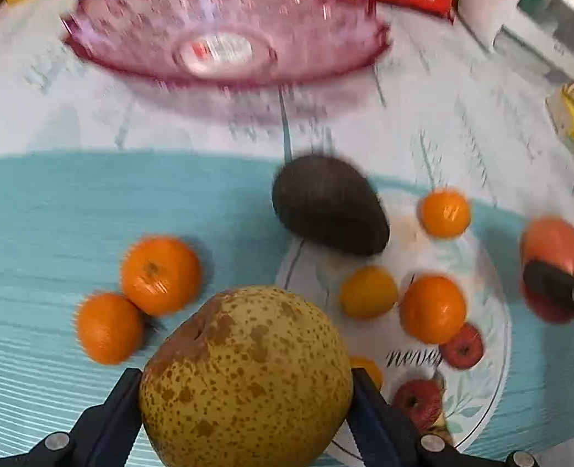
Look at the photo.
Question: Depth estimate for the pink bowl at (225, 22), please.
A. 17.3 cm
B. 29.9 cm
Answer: B.

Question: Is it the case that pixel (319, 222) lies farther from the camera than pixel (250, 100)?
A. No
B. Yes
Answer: A.

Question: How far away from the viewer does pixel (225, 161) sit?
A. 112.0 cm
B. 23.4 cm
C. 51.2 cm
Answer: B.

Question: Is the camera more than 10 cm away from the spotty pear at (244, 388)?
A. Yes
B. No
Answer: B.

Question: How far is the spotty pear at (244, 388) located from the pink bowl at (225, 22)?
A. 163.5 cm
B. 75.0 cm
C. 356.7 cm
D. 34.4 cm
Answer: D.

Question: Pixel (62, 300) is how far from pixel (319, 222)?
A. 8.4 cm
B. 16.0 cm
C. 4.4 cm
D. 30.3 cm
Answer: B.

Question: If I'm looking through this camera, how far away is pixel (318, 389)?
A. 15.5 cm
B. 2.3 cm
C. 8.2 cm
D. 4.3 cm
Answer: C.

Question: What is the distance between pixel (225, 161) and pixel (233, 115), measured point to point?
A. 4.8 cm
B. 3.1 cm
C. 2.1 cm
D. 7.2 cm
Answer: A.

